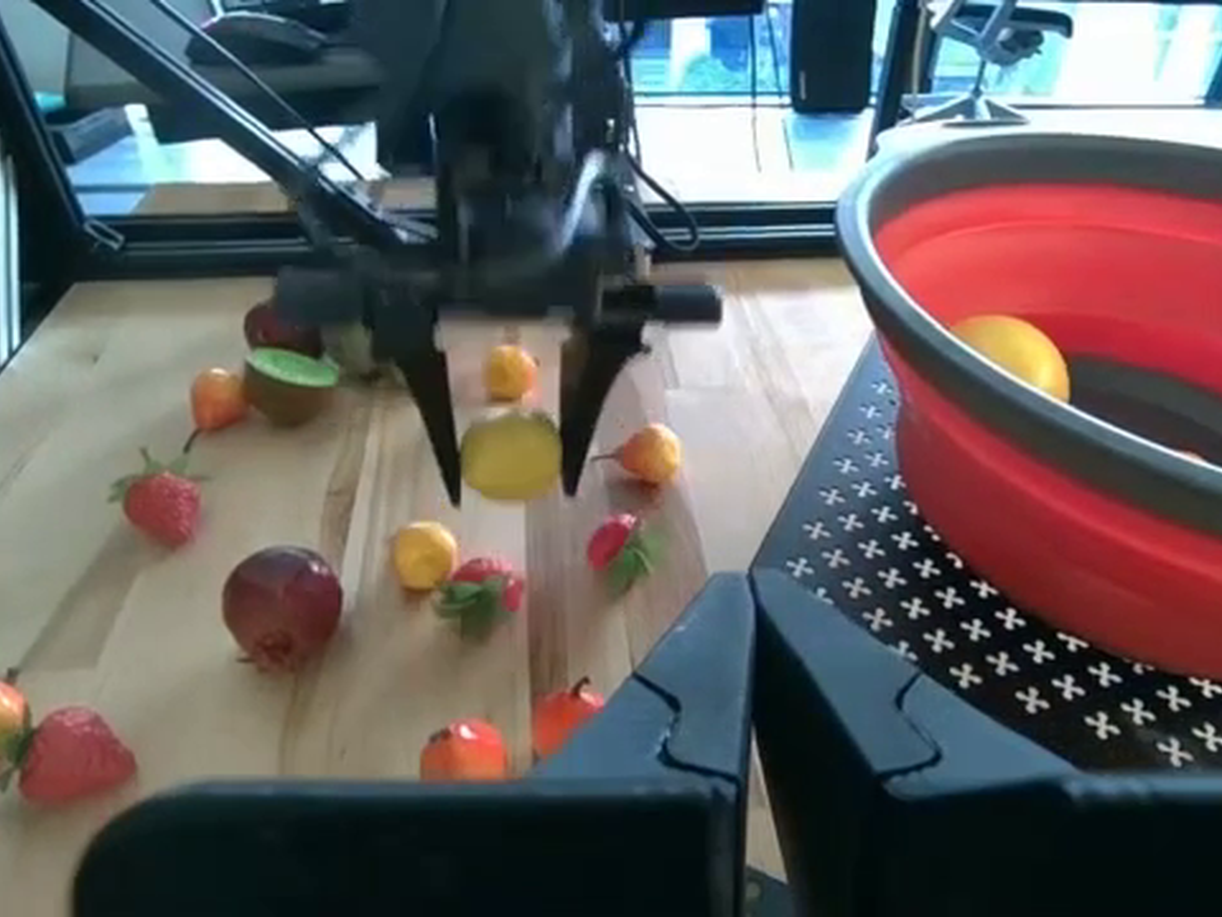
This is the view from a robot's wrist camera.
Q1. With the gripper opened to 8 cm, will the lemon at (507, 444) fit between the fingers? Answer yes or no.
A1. Yes

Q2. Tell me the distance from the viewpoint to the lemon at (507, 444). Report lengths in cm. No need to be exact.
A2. About 36 cm

